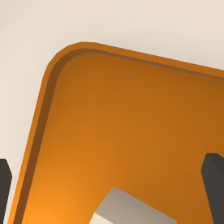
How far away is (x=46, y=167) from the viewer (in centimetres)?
17.1

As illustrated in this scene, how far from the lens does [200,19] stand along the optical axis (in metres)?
0.15

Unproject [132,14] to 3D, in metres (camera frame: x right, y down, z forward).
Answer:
(0.013, -0.060, 0.159)

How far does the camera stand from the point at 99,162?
16.3cm

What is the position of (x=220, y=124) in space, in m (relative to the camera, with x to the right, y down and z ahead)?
(0.060, 0.007, 0.147)

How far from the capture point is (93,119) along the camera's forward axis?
0.535 ft

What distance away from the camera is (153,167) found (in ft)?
0.51

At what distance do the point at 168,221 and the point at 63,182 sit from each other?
0.221ft

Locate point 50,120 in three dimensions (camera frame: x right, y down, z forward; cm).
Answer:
(-4.0, 0.6, 16.9)

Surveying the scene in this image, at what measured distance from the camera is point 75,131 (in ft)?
0.54

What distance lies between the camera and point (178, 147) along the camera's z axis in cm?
15.2

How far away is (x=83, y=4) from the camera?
16.6 centimetres

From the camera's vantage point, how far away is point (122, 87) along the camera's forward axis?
0.521 ft
